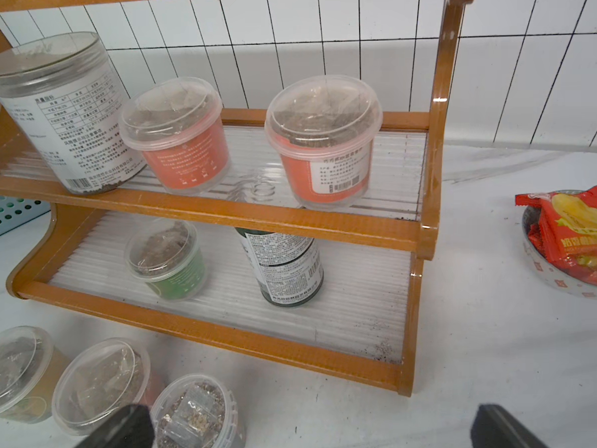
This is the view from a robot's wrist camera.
How far into the scene is the spot at (418, 196), counting from the camera?

I'd say 24.5 cm.

Out of the spot at (222, 65) and the spot at (441, 365), which one is the farther away?

Probably the spot at (222, 65).

I wonder if the spot at (379, 443) is further away from the camera than the spot at (521, 143).

nope

Is the spot at (178, 58) more remote from the camera than the spot at (278, 141)?

yep

Quick check: how far is the spot at (379, 443) from the spot at (278, 141)?

I'd say 24.9 cm.

